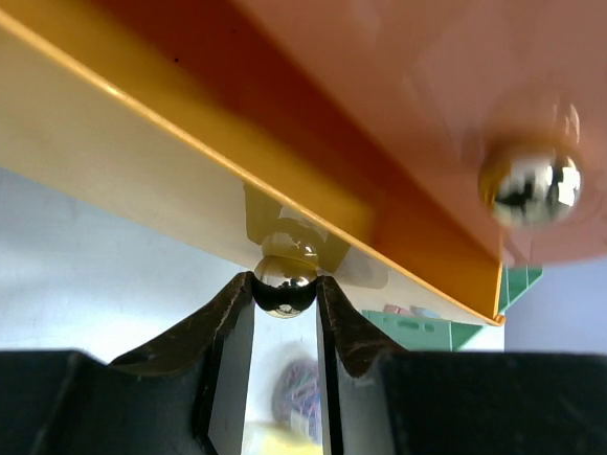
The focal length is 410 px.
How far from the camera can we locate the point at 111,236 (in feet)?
0.759

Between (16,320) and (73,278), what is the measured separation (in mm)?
32

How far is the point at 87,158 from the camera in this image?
0.103 m

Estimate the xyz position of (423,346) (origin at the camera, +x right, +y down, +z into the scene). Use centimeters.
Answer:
(10.9, 10.9, 37.1)

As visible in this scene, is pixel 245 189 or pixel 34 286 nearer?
pixel 245 189

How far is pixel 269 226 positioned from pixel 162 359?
6.2 cm

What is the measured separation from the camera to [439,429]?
30 mm

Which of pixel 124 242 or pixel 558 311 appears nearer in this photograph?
pixel 124 242

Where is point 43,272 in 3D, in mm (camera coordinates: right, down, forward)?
(-132, 23, 206)

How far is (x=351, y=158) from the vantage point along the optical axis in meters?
0.232

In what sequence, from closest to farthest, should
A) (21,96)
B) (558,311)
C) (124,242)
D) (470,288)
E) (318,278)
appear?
(21,96) → (318,278) → (470,288) → (124,242) → (558,311)

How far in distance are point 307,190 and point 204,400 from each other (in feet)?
0.497

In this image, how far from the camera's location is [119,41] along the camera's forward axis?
0.496ft

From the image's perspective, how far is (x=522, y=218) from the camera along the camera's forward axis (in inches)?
3.94

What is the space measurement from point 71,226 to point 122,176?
130 millimetres

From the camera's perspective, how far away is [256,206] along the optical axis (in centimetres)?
11.5

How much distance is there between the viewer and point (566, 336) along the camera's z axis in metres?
0.729

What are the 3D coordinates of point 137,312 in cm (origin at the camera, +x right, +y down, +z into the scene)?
(-9.9, 5.0, 24.1)

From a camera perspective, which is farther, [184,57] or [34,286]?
[34,286]

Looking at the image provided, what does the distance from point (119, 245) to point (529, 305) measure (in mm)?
772

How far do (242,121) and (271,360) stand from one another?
7.96 inches

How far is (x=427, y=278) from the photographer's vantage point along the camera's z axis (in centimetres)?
21.2

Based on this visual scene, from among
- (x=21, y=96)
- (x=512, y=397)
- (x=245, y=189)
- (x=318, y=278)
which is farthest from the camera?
(x=318, y=278)
